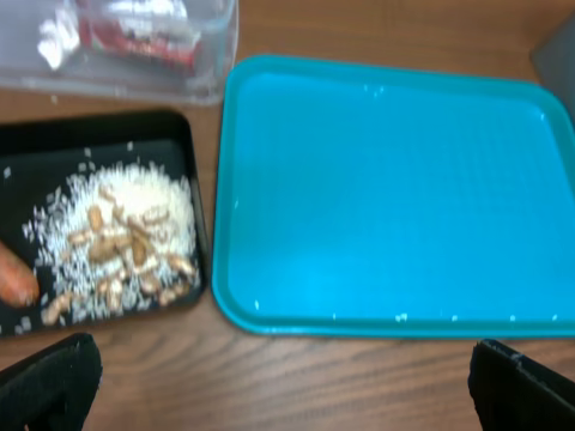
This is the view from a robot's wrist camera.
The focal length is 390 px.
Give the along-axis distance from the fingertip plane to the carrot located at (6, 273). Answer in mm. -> 180 mm
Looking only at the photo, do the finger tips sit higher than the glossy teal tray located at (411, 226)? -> no
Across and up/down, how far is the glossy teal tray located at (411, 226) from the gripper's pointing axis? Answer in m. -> right by 0.127 m and down by 0.111 m
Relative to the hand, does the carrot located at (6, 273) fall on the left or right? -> left
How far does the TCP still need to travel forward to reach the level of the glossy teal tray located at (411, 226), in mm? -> 281 mm
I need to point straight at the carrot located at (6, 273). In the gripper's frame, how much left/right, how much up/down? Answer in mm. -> left by 218 mm and down by 100 mm
